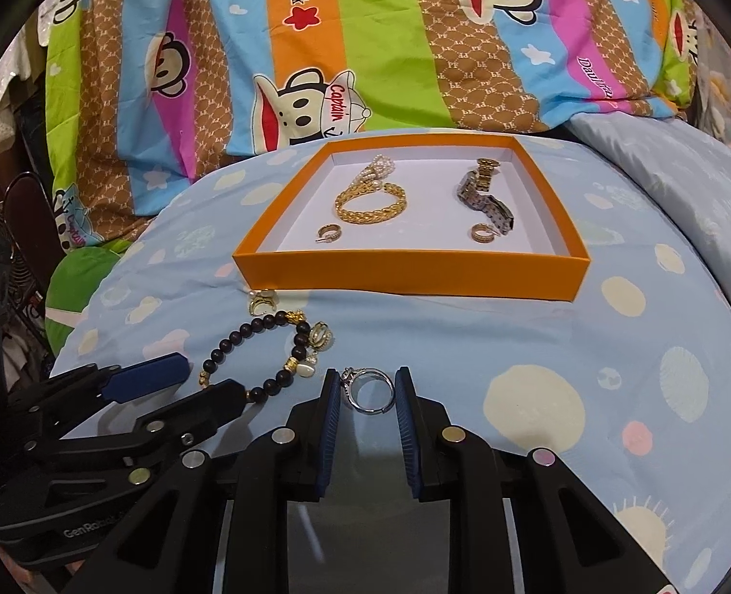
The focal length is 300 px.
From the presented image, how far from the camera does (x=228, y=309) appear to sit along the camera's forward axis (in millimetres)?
191

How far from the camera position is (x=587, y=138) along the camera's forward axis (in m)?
0.296

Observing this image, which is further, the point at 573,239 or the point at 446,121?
the point at 446,121

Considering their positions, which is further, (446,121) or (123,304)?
(446,121)

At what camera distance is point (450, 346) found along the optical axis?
140 millimetres

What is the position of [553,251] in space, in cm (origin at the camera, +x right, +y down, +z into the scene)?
(12.6, -3.2, 17.1)

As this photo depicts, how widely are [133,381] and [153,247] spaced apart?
0.788ft

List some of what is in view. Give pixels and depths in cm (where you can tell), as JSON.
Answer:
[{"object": "blue bedsheet", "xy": [463, 338], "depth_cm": 14.2}, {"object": "silver ring", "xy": [370, 390]}, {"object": "orange box", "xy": [414, 275], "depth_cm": 15.6}]

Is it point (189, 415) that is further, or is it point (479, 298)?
point (479, 298)

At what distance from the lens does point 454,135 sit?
0.897ft

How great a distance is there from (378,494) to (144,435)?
90 mm

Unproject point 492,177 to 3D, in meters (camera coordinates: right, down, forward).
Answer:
(0.122, -0.116, 0.252)

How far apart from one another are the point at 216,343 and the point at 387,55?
503 mm

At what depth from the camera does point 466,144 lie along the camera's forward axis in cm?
27.5

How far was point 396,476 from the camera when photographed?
0.103 meters

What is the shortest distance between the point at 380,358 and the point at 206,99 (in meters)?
0.673

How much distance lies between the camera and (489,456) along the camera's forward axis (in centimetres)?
6.5

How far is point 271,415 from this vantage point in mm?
133
